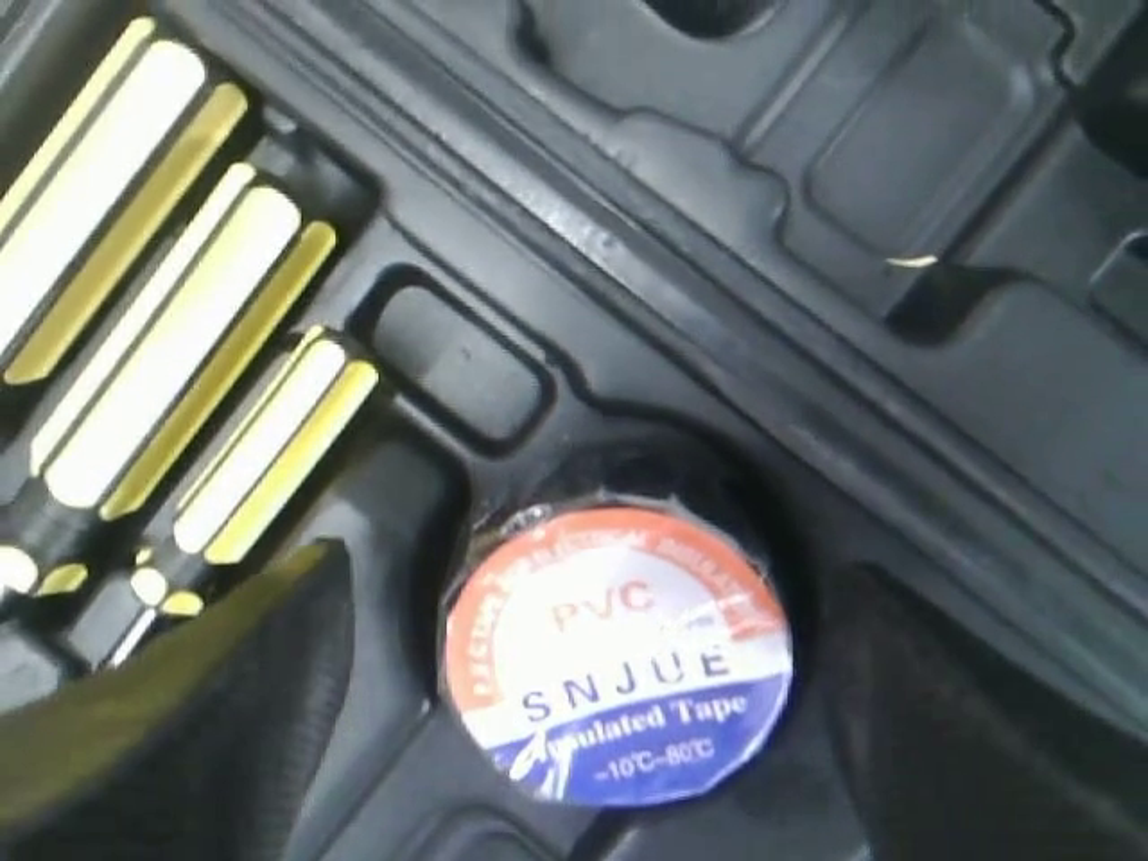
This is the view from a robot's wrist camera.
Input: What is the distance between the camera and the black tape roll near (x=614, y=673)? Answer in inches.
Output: The depth is 5.0 inches.
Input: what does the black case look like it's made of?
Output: molded plastic
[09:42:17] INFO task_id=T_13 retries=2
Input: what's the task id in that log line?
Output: The task id is T_13.
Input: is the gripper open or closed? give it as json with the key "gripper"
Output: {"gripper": "open"}
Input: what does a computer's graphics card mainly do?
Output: renders images for the display
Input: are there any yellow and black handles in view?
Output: yes, on the left
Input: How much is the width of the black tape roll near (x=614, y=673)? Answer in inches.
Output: roughly 2.0 inches
